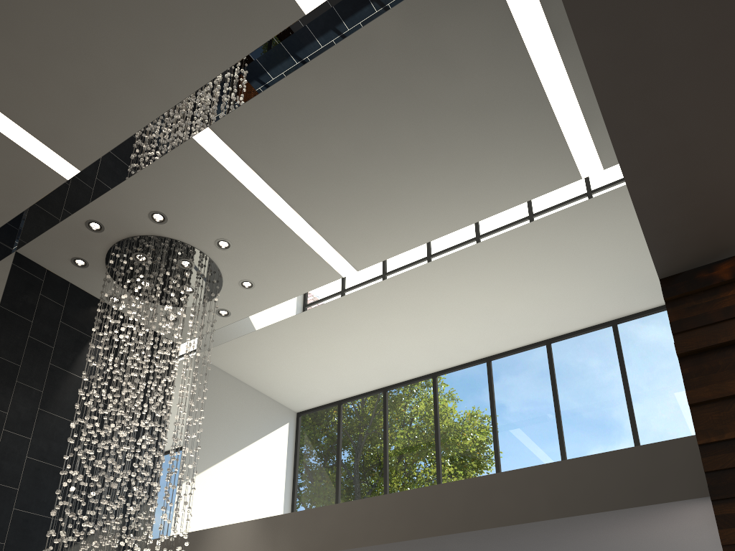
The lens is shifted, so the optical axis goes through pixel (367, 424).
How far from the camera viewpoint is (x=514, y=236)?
660 centimetres

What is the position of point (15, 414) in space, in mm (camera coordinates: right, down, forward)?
(-3662, -102, 6437)

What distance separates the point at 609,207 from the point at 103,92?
15.6ft

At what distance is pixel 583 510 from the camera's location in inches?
199

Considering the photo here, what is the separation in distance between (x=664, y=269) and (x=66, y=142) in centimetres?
537

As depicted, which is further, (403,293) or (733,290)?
(403,293)

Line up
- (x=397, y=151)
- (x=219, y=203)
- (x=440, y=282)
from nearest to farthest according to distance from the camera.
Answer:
(x=397, y=151), (x=219, y=203), (x=440, y=282)

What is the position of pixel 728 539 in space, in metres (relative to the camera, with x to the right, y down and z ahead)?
(1.09, 0.35, 1.86)

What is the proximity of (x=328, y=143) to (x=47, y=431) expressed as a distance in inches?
166

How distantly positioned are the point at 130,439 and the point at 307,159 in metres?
3.04

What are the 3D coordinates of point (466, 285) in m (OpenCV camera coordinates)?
(1.19, -1.65, 7.38)

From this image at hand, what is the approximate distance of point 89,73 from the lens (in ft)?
16.1

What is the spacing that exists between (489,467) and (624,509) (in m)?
3.39

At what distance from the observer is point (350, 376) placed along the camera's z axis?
9.43 meters

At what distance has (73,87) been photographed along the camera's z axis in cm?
503

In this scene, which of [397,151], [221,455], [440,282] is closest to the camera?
[397,151]

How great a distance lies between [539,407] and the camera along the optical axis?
818cm

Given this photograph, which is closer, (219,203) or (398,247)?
(219,203)

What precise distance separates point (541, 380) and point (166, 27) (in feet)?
19.1

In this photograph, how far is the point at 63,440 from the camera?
6.83 meters

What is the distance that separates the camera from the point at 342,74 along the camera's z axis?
4919mm

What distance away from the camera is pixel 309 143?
5517 mm

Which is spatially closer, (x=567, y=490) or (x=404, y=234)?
(x=567, y=490)
